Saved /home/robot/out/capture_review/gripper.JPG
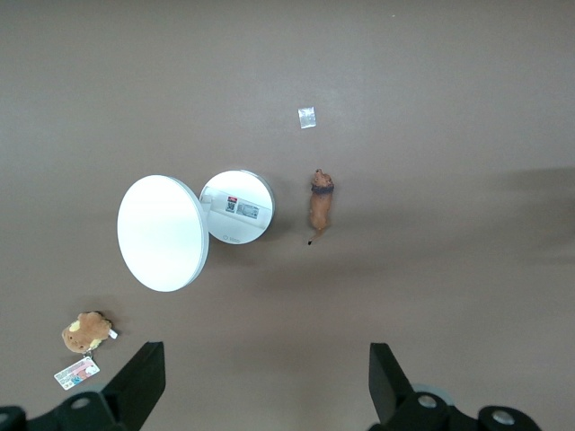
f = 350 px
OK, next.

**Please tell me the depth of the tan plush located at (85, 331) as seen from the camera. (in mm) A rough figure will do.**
Approximately 610mm.

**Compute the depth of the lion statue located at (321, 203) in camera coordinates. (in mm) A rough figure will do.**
It's about 520mm away.

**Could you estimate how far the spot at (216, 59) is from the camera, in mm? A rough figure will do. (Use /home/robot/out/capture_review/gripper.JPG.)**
About 540mm from the camera.

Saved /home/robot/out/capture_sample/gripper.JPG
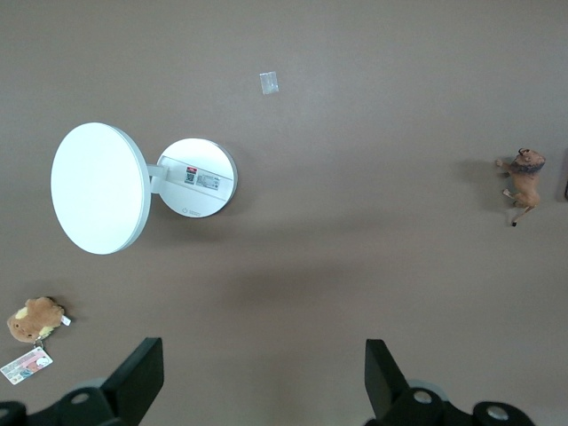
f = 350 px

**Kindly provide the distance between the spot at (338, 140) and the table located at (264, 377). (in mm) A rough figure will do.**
Roughly 426mm in a straight line.

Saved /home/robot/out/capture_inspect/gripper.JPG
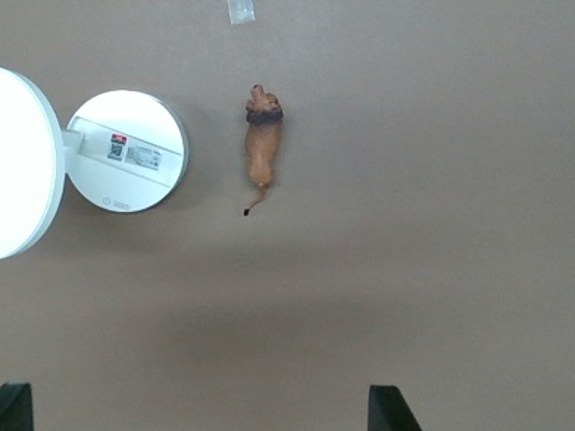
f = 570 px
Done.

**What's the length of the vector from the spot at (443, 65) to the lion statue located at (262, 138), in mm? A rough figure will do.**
I get 198mm.

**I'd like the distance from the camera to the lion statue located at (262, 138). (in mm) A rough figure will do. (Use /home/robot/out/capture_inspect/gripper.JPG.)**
About 516mm.

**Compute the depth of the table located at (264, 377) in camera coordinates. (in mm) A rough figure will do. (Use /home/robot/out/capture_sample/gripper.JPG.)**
Its depth is about 605mm.

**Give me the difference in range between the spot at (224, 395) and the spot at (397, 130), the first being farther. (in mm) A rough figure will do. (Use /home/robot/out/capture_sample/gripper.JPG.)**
The spot at (224, 395) is 82mm farther back.

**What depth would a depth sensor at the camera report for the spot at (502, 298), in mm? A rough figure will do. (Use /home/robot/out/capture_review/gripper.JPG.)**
The depth is 587mm.

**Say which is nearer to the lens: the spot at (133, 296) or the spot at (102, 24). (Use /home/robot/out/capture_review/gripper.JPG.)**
Should be the spot at (102, 24).

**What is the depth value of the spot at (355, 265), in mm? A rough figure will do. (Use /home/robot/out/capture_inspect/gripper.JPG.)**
Close to 596mm.

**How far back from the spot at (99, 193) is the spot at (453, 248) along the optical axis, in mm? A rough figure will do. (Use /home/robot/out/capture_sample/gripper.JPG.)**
Roughly 262mm.

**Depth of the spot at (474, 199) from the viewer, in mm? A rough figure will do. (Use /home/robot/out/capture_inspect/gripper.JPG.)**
Roughly 590mm from the viewpoint.

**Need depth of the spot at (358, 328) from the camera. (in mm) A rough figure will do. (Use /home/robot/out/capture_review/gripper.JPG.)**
It's 611mm away.

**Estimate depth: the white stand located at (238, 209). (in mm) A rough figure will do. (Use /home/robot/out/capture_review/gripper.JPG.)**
555mm from the camera.

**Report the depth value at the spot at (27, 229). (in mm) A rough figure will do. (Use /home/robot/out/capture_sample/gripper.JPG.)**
That's 556mm.

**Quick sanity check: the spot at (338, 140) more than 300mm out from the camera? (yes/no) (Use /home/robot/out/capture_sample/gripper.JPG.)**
Yes.

